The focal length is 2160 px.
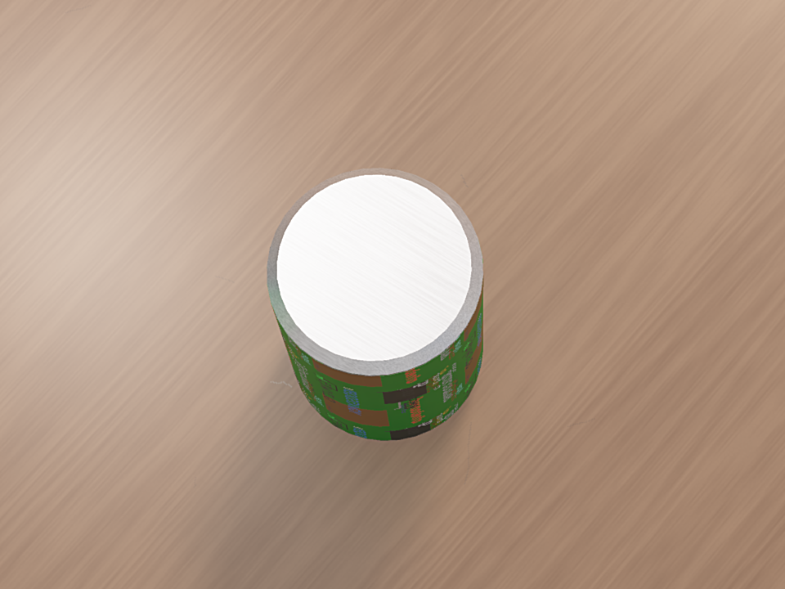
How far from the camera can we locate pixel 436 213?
73.7cm

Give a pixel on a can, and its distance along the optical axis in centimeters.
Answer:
(379, 302), 72.9 centimeters

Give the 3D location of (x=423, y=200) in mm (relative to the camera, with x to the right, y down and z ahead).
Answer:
(11, -32, 738)

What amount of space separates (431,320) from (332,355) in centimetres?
3.5

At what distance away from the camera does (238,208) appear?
2.811 ft

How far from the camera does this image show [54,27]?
882 millimetres

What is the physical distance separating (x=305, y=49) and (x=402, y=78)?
0.042 metres

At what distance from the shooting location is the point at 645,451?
823 millimetres

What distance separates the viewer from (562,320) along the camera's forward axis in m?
0.839

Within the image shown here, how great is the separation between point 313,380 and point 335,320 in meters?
0.047

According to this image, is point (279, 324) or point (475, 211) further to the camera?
point (475, 211)

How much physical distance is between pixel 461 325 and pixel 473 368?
7.6cm

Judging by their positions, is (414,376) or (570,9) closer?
(414,376)

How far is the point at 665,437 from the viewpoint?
2.703 feet

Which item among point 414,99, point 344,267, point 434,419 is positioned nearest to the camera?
point 344,267

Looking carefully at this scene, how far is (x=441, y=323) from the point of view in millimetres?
726

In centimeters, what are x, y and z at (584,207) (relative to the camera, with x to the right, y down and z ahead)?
(7.6, -3.4, 85.1)

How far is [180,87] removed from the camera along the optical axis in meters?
0.872
